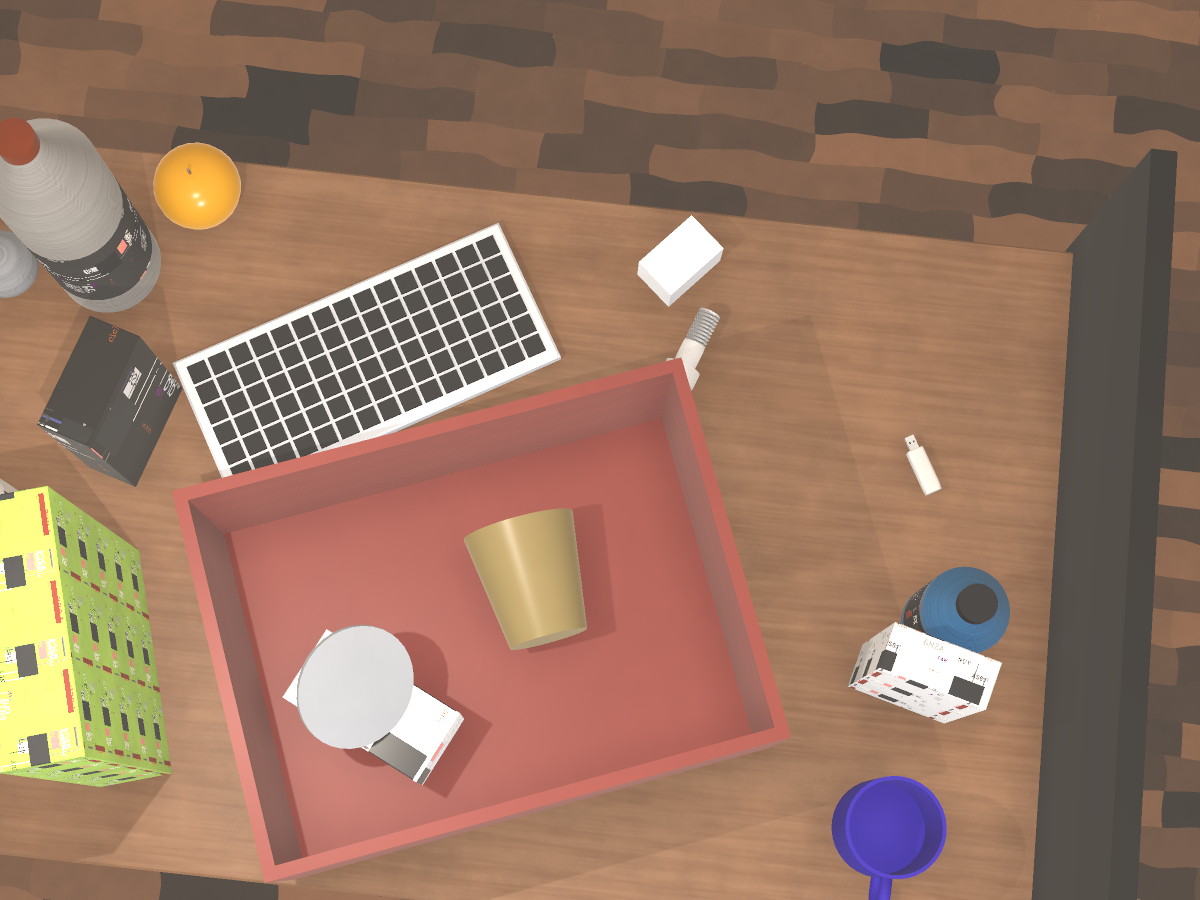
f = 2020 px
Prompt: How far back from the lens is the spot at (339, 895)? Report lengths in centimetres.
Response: Looks like 237 centimetres.

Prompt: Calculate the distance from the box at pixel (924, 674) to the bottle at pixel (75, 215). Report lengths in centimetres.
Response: About 72 centimetres apart.

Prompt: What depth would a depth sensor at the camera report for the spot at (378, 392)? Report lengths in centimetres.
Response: It's roughly 170 centimetres from the lens.

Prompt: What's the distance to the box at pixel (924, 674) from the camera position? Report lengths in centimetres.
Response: Close to 151 centimetres.

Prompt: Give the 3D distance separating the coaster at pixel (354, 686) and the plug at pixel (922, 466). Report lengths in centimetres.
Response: Close to 51 centimetres.

